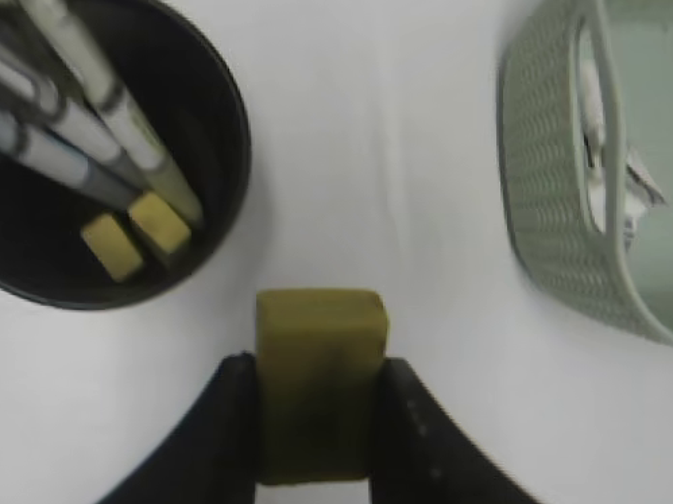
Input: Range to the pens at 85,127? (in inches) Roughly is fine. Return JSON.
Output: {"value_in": 7}
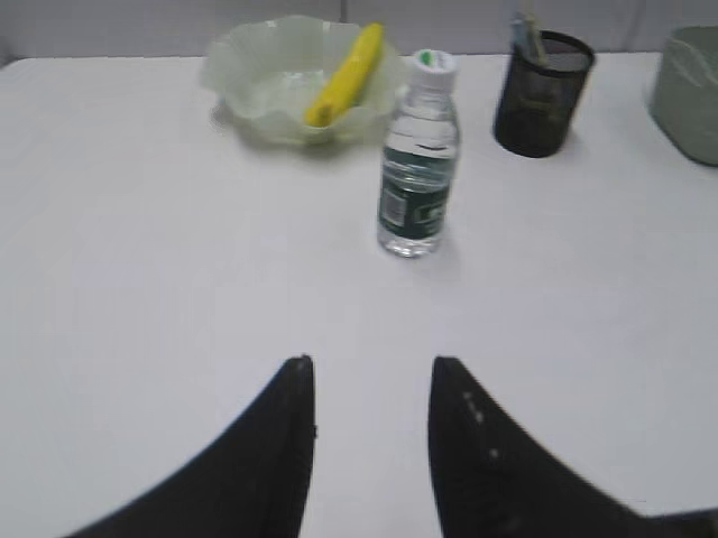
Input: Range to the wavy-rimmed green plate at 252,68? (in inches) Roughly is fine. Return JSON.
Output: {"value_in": 25}
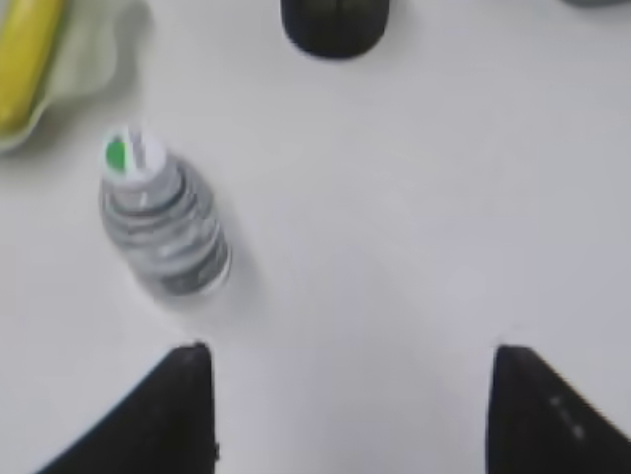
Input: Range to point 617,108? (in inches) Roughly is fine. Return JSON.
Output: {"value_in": 22}
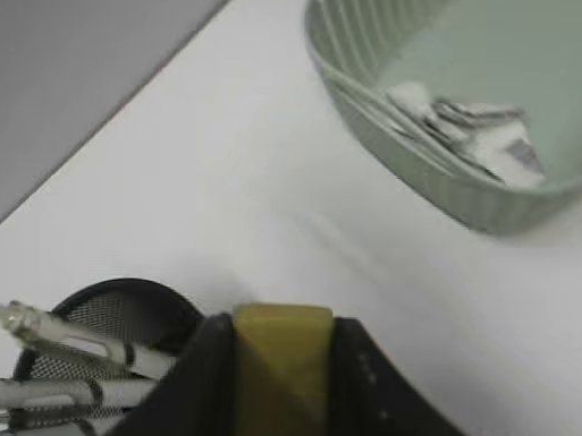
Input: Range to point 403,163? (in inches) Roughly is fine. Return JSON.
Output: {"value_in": 11}
